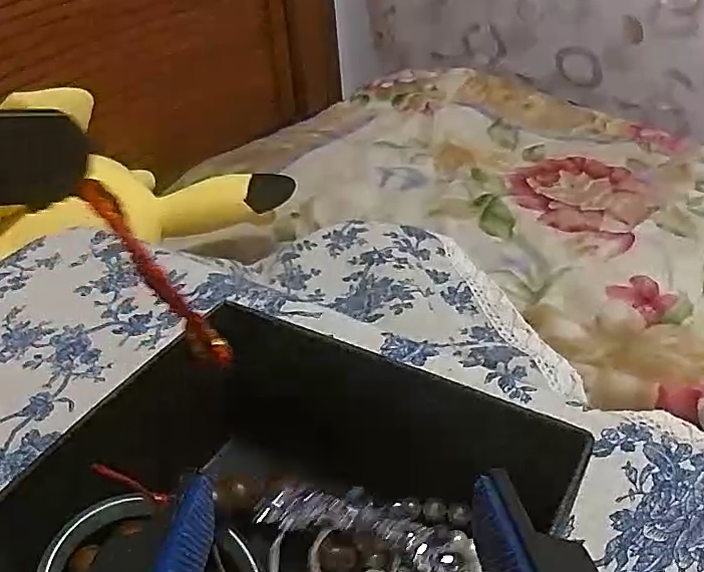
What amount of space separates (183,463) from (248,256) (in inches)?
23.01

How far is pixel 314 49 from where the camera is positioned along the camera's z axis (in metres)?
1.49

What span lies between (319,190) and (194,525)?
0.86 m

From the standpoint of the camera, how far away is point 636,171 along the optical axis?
3.383 feet

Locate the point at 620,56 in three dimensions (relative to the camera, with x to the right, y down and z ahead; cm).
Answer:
(83.7, -73.0, 171.8)

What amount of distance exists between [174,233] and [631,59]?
1.62 metres

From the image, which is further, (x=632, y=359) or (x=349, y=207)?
(x=349, y=207)

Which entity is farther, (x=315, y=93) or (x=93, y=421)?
(x=315, y=93)

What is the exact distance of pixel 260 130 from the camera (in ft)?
4.18

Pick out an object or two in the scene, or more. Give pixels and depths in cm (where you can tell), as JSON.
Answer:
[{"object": "red braided cord", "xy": [157, 272]}, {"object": "black jewelry box", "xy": [404, 406], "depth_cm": 17.6}, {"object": "silver hair comb", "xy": [353, 517], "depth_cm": 17.0}]

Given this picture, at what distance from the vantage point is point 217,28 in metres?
1.09

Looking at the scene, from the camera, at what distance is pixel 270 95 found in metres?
1.27

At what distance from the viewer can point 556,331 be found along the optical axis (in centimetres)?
67.1

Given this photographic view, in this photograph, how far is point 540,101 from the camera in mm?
1252

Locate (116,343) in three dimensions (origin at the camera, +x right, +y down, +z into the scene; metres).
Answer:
(-0.115, 0.027, 0.286)

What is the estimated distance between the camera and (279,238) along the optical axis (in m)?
0.82

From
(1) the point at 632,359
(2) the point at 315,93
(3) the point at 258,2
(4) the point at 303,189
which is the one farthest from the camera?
(2) the point at 315,93

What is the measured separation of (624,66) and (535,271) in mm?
1320
